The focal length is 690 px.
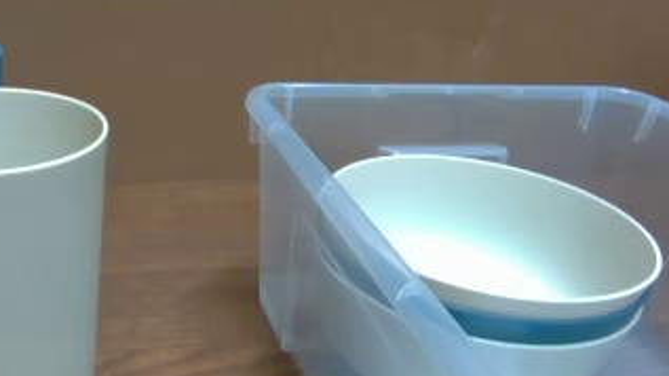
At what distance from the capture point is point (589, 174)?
51.8cm

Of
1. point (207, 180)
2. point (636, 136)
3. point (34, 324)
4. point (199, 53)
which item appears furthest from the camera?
point (207, 180)

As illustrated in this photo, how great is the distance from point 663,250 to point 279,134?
274mm

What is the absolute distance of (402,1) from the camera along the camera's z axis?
0.621m

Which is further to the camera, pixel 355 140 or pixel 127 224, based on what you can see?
pixel 127 224

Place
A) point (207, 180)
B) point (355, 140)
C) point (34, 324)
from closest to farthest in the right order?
point (34, 324) < point (355, 140) < point (207, 180)

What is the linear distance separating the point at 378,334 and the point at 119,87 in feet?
1.224

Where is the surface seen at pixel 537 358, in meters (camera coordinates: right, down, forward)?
(0.087, 0.075, 0.313)

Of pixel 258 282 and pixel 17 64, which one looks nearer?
pixel 258 282

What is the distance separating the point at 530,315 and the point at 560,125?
225 mm

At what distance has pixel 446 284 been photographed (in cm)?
30.5

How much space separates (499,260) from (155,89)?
0.312 metres

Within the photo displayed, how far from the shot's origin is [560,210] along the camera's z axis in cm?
43.1

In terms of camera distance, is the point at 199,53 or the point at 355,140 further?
the point at 199,53

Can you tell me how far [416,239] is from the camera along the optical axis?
444 mm

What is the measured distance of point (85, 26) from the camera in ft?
1.758

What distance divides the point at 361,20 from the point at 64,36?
0.820ft

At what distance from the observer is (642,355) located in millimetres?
456

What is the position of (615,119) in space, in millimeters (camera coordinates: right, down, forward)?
(182, -43, 502)

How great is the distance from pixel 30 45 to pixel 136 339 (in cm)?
27.3

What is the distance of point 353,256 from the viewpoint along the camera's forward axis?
270mm

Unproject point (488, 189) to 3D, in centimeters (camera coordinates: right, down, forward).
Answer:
(9.2, 0.2, 44.7)

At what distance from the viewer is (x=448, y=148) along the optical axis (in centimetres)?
47.3
